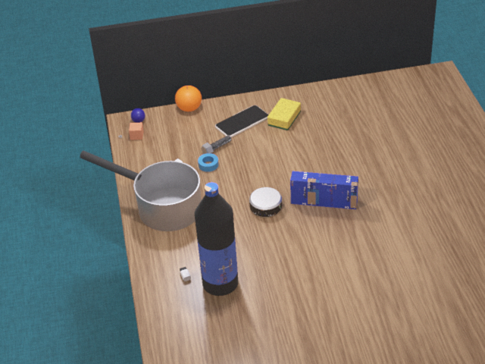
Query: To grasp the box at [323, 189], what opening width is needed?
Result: 0.09 m.
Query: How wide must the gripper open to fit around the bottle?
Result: 0.08 m.
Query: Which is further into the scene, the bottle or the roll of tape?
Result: The roll of tape.
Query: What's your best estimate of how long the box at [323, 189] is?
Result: 0.17 m.
